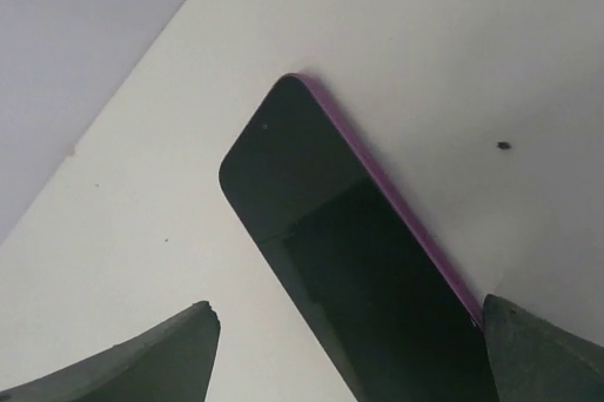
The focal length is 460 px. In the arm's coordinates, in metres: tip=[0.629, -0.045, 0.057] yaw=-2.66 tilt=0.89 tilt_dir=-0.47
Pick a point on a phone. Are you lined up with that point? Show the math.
Phone: pixel (390, 310)
Going straight down, the gripper lands at: (398, 285)
Offset right in the picture: about -0.003 m
Offset up in the picture: about -0.011 m
Picture right, in the arm's axes = (cos(yaw), sin(yaw)) = (cos(-2.66), sin(-2.66)) = (-0.886, -0.463)
Picture up, in the arm's axes = (-sin(yaw), cos(yaw)) = (0.463, -0.886)
Move = offset right * picture right + offset up * picture up = -0.003 * (-0.886, -0.463) + (-0.011) * (0.463, -0.886) = (-0.002, 0.011) m
New position = tip + move = (0.629, -0.045) + (-0.002, 0.011) = (0.627, -0.034) m
Distance to move = sqrt((-0.002)^2 + 0.011^2) = 0.011 m
Lined up (within 0.02 m)? 0.011 < 0.02, so yes
